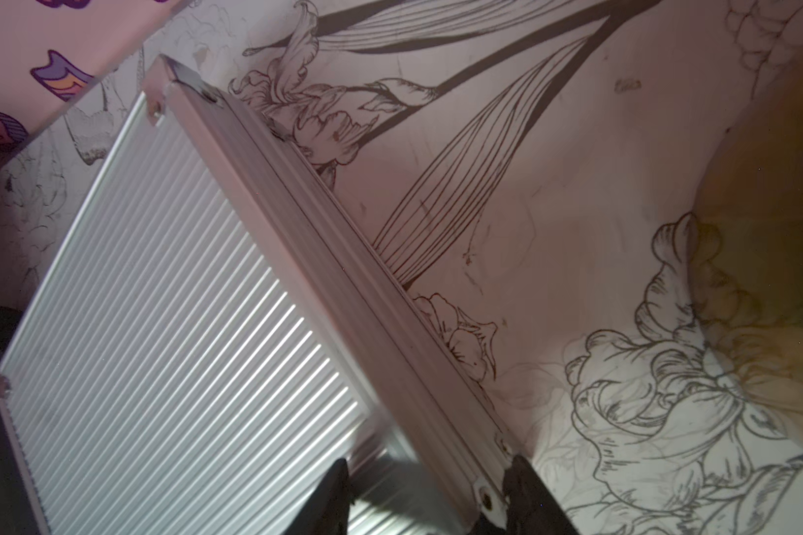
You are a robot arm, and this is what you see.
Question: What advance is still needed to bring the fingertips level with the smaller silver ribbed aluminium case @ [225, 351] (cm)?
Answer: 3.1

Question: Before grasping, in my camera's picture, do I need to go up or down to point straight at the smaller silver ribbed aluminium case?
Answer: up

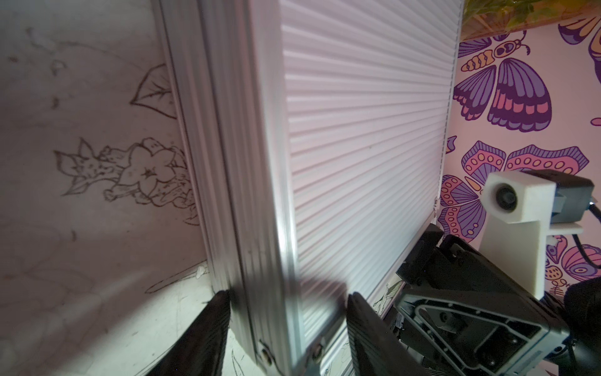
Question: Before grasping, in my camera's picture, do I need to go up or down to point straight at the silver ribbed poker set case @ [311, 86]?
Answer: up

